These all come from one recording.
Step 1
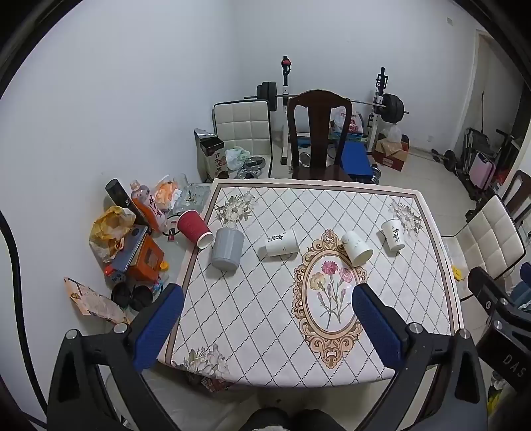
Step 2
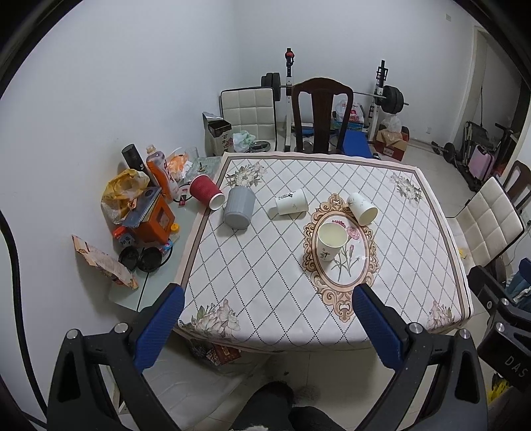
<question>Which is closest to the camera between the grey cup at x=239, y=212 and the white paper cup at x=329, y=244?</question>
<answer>The white paper cup.</answer>
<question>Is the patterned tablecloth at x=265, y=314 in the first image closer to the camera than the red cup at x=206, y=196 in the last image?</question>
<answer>Yes.</answer>
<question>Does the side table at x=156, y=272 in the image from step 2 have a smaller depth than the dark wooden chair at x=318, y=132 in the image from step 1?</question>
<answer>Yes.</answer>
